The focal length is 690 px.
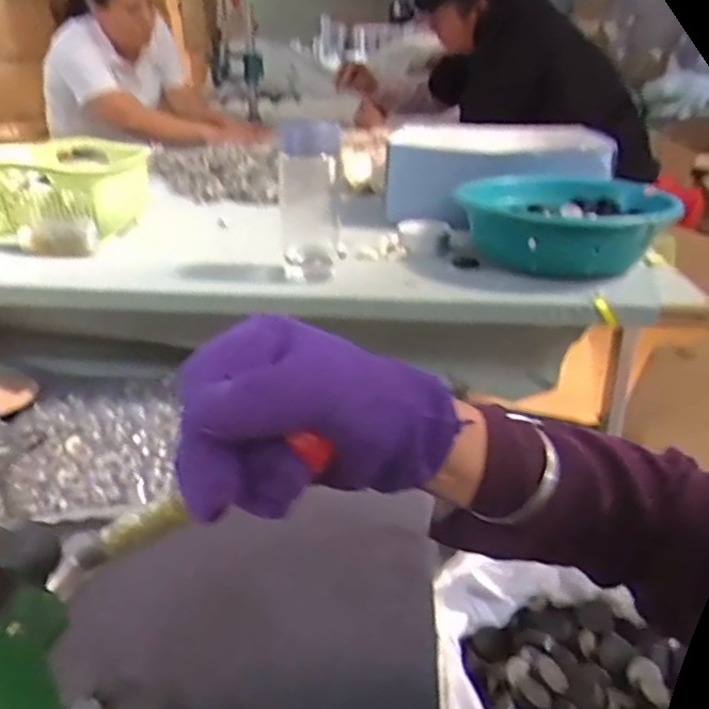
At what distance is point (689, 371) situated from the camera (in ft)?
3.213

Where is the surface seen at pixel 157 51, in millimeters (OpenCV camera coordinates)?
(-560, -861, 1950)

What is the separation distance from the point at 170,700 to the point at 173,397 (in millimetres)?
388

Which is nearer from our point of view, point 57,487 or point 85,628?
point 85,628

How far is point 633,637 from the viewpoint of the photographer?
664 mm

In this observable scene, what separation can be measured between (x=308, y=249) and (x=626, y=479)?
51.1cm

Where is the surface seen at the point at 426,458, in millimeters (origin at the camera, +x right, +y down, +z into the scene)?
(33, 48, 319)

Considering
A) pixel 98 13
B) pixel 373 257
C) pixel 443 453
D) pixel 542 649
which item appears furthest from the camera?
pixel 98 13

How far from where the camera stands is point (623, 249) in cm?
76.8

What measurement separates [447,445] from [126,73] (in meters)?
1.911

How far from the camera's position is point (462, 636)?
72.0 centimetres

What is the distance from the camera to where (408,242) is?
878mm

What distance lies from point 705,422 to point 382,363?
87.9cm

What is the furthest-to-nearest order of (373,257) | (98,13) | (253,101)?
1. (253,101)
2. (98,13)
3. (373,257)

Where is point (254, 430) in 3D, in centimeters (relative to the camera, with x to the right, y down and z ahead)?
(-3.8, 2.9, 26.1)

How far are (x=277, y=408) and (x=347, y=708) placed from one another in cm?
37.9

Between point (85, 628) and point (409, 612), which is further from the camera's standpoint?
point (409, 612)

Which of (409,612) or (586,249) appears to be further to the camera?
(586,249)

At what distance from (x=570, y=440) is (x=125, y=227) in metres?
0.805

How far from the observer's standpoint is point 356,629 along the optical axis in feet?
1.916

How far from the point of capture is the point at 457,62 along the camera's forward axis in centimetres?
179.3

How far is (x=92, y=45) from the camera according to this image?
72.04 inches

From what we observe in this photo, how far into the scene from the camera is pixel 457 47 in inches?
68.02
